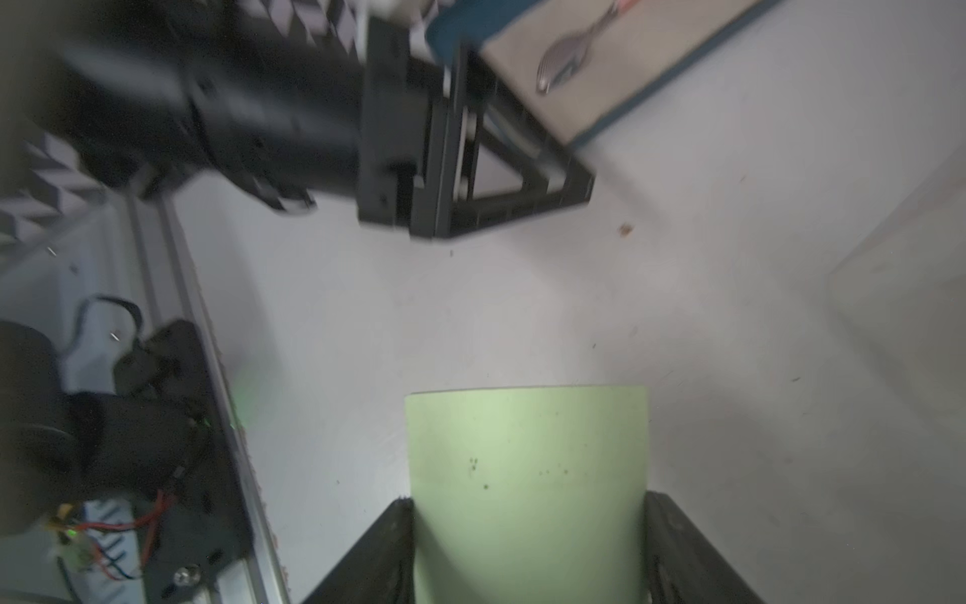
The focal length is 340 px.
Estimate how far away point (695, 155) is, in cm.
26.2
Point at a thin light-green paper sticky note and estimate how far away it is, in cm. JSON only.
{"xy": [528, 462], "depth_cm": 7.0}
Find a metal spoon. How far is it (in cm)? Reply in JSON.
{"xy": [565, 55], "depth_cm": 29.8}
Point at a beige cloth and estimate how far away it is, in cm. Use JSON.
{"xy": [662, 28], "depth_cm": 29.8}
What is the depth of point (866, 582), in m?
0.175
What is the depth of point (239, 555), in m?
0.226
